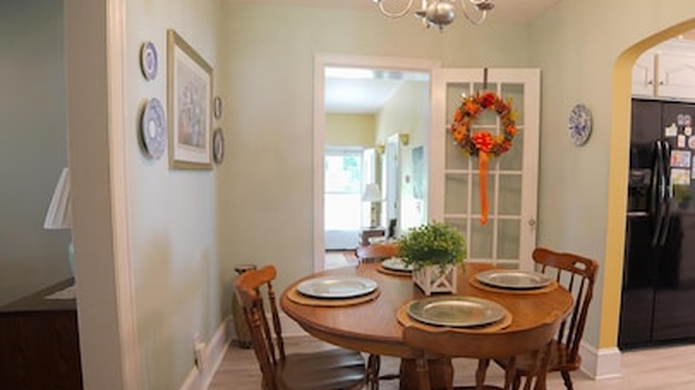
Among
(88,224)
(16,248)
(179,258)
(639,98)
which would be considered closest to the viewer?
(88,224)

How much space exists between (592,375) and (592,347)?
0.17 metres

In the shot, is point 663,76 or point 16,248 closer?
point 663,76

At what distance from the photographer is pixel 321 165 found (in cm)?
343

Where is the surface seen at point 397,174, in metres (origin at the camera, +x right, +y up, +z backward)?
(0.83, 0.31, -6.78)

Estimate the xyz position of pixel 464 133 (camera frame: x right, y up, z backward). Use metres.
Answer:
(0.87, 0.45, -3.07)

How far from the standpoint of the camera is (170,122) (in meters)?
2.18

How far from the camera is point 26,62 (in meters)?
3.27

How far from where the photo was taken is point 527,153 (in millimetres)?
3100

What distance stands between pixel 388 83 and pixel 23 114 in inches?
155

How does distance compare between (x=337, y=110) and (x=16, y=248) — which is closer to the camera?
(x=16, y=248)

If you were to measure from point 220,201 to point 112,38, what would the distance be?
186 centimetres

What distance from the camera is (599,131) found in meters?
2.52

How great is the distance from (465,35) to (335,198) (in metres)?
5.55

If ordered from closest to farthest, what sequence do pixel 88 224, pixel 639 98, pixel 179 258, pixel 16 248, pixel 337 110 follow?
pixel 88 224 → pixel 179 258 → pixel 639 98 → pixel 16 248 → pixel 337 110

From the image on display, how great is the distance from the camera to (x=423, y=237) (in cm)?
172

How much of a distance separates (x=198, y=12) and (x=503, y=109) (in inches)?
80.6

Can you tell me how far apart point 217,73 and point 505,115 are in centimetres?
205

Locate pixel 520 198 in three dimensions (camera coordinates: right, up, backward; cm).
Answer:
(134, -3, -316)

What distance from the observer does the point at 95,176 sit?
5.26 ft

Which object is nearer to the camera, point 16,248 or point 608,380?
point 608,380

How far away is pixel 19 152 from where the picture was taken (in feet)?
10.8

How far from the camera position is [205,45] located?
9.46ft
